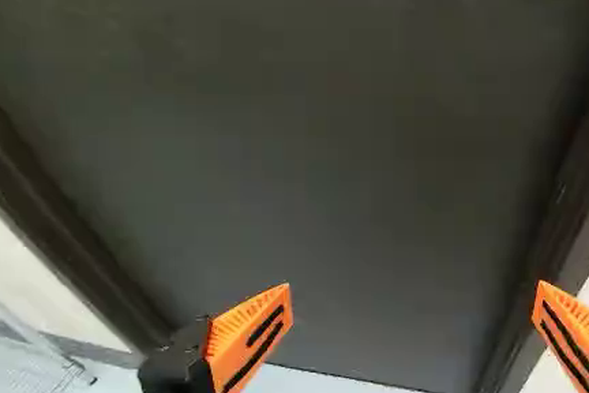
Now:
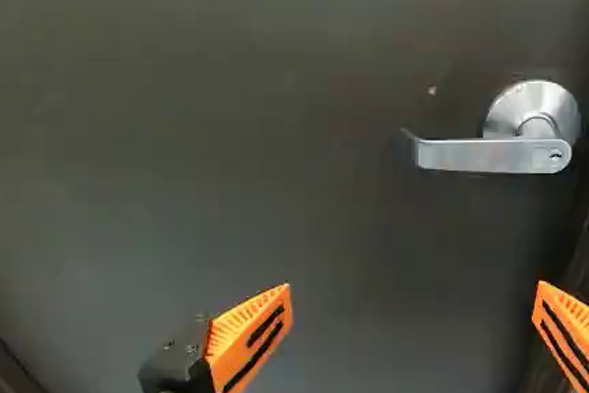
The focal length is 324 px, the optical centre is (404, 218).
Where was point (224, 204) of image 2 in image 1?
[255, 16]
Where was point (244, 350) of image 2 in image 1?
on the gripper
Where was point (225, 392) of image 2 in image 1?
on the gripper
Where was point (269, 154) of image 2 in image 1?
out of view
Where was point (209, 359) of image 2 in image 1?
on the gripper
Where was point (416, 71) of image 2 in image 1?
out of view
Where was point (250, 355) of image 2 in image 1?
on the gripper
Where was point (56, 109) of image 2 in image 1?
out of view
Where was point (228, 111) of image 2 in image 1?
out of view
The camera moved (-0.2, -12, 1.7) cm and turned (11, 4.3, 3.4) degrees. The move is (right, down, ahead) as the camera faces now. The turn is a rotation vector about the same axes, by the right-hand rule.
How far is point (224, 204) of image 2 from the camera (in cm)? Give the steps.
In image 1: (255, 16)
Lens distortion: small
Corrected for the turn = (255, 16) rotated by (-11, -4.3, -3.4) degrees = (230, 97)
Parallax in y = 97 - 204 = -107 px
Pixels from centre = 97 - 218 = -121 px
Depth = (focal length * move down - pixels from centre * move ahead) / parallax = (324 * (-12) - (-121) * 1.7) / (-107) = (-3888 - (-205.7)) / (-107) = -3682.3 / (-107) = 34.4 cm
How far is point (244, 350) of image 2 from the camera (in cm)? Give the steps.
In image 1: it moves with the camera, so can't triangulate
Depth by eye: about 14.0 cm
